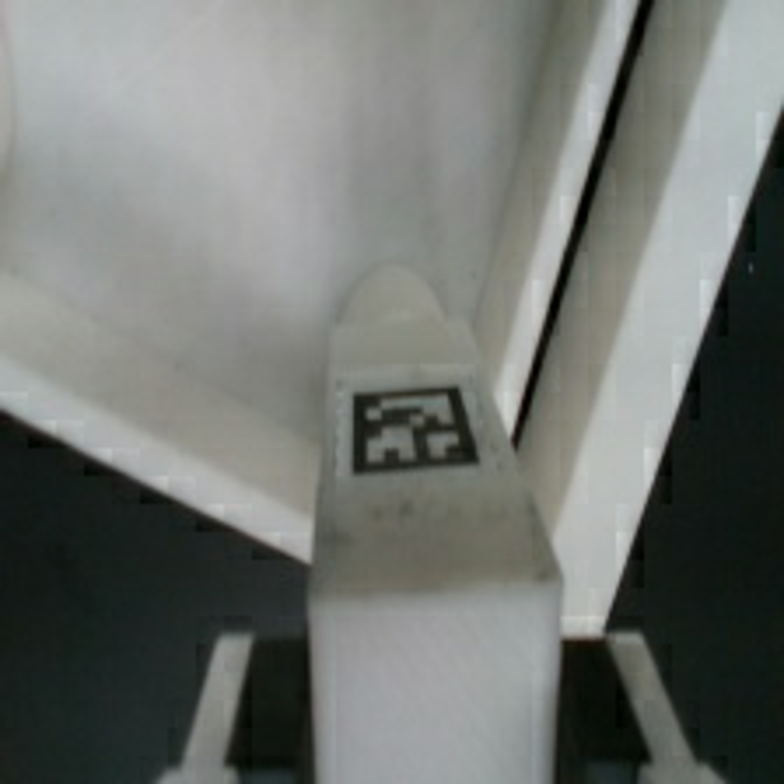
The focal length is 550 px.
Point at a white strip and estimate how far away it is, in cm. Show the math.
Location: (684, 162)
Endpoints: (568, 284), (702, 325)
Apparent span = √((702 - 568)² + (325 - 284)²) = 140 px
True span ≈ 3.5 cm
Depth = focal length · true span / apparent span = 550 · 3.5 / 140 = 13.8 cm
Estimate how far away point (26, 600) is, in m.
0.16
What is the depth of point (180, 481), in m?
0.13
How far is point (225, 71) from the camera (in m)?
0.14
